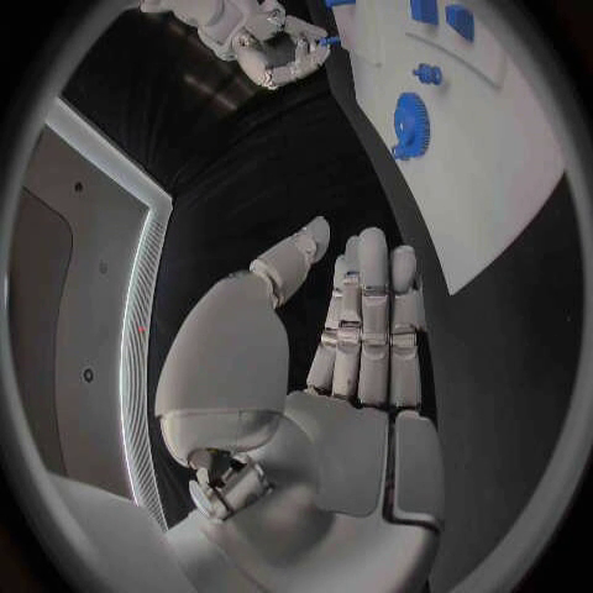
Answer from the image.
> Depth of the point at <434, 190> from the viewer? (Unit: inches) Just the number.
5.4
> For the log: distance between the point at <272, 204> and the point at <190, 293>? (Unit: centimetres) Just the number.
79.8
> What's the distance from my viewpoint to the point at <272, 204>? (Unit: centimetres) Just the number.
93.1
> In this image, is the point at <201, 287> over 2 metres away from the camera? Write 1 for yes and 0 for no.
0
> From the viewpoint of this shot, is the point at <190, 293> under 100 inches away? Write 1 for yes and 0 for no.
1
